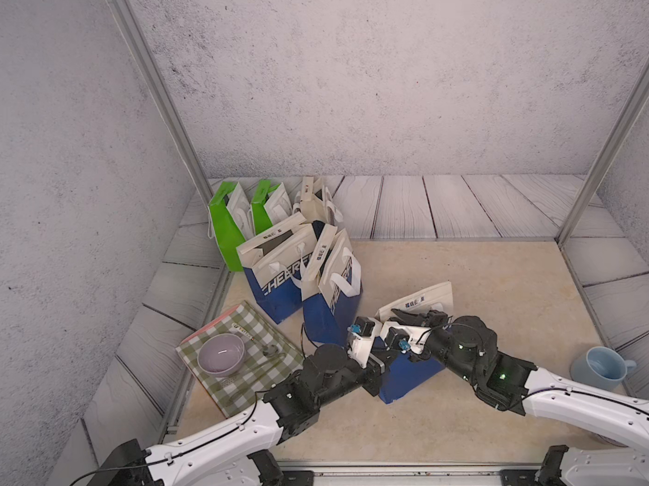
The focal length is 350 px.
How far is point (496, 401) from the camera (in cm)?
55.4
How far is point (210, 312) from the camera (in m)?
1.098
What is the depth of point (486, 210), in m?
1.191
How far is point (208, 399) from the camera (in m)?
0.872
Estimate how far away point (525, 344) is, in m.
0.970
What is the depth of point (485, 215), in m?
1.199
